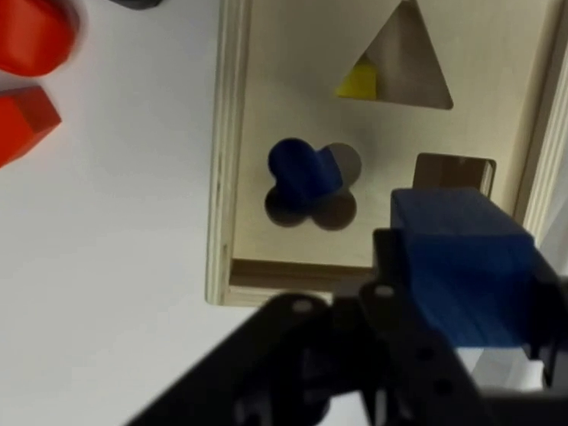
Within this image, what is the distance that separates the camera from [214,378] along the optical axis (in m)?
0.100

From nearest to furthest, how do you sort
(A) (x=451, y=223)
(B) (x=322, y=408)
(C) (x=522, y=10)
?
(B) (x=322, y=408)
(A) (x=451, y=223)
(C) (x=522, y=10)

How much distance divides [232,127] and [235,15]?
41 mm

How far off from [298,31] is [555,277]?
5.28 inches

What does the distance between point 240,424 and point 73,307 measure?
0.343 m

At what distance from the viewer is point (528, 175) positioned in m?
0.230

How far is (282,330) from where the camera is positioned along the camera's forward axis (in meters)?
0.112

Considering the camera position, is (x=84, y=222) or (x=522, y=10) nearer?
(x=522, y=10)

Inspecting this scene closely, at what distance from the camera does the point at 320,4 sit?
21.0 centimetres

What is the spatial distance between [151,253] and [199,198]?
52mm

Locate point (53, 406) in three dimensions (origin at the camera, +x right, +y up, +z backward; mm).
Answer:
(-168, -142, -437)

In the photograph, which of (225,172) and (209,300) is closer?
(225,172)

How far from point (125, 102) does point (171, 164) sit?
0.151 ft

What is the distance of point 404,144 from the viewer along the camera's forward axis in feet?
0.760

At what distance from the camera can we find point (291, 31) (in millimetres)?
214

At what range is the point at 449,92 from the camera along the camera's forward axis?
22.4 centimetres

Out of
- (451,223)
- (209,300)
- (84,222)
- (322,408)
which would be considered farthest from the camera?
(84,222)

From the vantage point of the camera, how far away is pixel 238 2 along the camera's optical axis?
0.653 ft

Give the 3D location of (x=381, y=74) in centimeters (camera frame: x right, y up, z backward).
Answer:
(4.0, 5.8, -22.9)

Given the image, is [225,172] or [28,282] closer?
[225,172]

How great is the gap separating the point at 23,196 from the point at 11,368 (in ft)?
0.436

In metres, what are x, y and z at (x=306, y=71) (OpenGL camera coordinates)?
(0.009, 0.056, -0.220)

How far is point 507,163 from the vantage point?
0.233 meters
